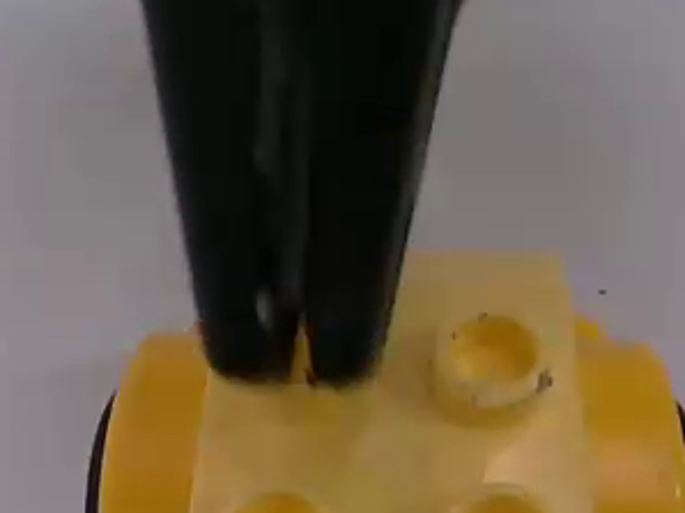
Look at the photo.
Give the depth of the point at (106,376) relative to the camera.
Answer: 12.7 cm
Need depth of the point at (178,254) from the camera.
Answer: 14.1 cm
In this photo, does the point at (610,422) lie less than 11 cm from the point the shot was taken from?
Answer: yes
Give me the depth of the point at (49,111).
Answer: 16.4 cm
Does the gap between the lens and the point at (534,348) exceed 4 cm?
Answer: yes
